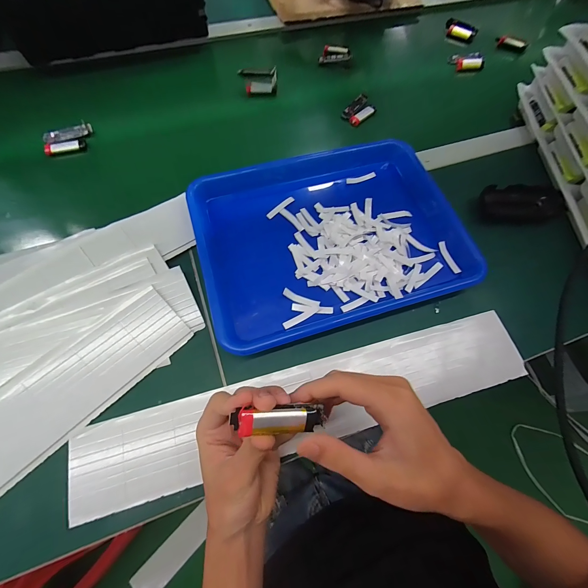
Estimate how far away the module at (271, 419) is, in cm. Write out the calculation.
Edges: (229, 423), (325, 416)
Real size ≈ 6.7 cm
Size in the image = √((325 − 229)² + (423 − 416)²) = 96 px
Focal length ≈ 280 px
Distance = focal length × real size ÷ size in the image = 280 × 6.7 ÷ 96 = 19.5 cm
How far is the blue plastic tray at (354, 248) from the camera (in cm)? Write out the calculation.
Edges: (208, 304), (472, 238)
Real size ≈ 36.9 cm
Size in the image = √((472 − 208)² + (304 − 238)²) = 272 px
Distance = focal length × real size ÷ size in the image = 280 × 36.9 ÷ 272 = 38.0 cm
